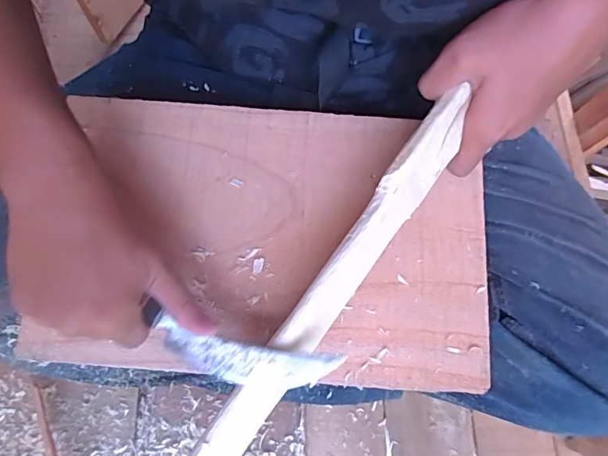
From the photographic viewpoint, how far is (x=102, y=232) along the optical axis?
25.1cm

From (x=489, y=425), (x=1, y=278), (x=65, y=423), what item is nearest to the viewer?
(x=1, y=278)

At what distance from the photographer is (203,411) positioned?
1.634ft

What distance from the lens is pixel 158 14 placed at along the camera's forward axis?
0.476 meters

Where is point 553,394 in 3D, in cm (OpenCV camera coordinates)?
(17.3, 11.5, 34.3)

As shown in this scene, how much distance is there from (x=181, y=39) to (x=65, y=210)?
0.257 metres

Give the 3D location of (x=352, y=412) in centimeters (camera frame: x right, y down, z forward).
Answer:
(5.2, 19.9, 51.6)

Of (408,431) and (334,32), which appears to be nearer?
(334,32)

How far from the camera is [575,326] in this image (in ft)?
1.116

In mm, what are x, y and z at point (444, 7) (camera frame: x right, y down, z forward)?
(88, -140, 308)

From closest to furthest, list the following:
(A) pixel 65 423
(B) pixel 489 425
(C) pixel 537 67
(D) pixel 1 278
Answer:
(C) pixel 537 67 < (D) pixel 1 278 < (A) pixel 65 423 < (B) pixel 489 425

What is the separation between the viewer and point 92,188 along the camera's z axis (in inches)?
10.12

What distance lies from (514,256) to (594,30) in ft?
0.513

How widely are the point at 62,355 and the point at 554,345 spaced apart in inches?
13.38

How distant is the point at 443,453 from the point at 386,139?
1.132 ft

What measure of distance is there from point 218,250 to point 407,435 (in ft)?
1.046

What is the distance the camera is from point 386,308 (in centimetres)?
33.8

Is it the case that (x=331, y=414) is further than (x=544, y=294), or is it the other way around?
(x=331, y=414)

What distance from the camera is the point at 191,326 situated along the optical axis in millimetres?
277

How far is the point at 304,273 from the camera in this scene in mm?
342

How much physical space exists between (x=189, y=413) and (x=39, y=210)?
0.328 m

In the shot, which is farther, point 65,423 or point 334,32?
point 65,423

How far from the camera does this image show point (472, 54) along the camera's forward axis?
30.1cm
